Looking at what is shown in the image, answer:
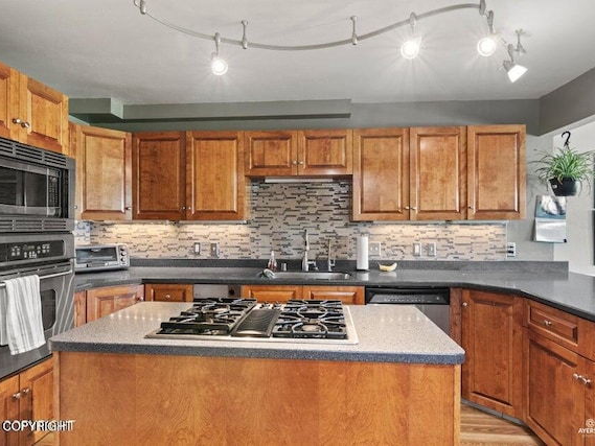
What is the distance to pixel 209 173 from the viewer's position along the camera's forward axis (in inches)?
128

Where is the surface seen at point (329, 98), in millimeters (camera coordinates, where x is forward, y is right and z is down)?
(3281, 279, -1070)

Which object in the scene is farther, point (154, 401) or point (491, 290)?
point (491, 290)

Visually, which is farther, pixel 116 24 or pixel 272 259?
pixel 272 259

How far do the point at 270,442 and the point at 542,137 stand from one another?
333cm

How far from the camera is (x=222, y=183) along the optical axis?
127 inches

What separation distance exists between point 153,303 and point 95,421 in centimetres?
72

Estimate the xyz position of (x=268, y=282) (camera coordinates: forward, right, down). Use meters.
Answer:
(2.85, -0.22, 0.45)

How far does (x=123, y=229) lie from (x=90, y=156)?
0.79 m

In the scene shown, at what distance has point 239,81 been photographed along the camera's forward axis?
115 inches

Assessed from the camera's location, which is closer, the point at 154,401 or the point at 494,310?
the point at 154,401

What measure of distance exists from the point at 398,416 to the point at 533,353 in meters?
1.51

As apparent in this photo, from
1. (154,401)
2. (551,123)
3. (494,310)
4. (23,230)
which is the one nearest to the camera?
(154,401)

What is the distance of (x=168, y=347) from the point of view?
1288mm

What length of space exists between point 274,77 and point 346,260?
167cm

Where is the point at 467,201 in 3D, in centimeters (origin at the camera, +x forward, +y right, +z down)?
(307, 137, -18)

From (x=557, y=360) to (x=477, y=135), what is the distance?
1.78 m

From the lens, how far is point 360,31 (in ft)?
7.04

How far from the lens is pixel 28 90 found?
2130mm

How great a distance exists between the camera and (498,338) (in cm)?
254

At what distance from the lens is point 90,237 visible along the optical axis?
3.56 m

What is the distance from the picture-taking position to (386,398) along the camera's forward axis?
125 centimetres

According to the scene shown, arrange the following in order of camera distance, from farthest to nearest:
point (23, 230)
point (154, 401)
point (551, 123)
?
1. point (551, 123)
2. point (23, 230)
3. point (154, 401)
